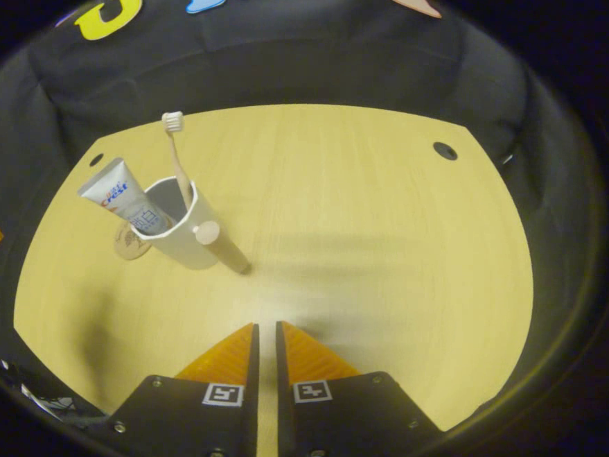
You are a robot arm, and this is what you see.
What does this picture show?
A gripper points toward a light wooden table where a white cup holds a toothbrush and a tube of toothpaste, with a small cylindrical item beside it.
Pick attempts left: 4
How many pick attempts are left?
There are 4 pick attempts left.
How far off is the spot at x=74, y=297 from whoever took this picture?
The camera is separated from the spot at x=74, y=297 by 210 mm.
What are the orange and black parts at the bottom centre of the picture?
They are the two fingers of a gripper.
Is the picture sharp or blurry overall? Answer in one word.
Blurry
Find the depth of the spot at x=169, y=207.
Along the camera's viewing axis, the spot at x=169, y=207 is 224 mm out.
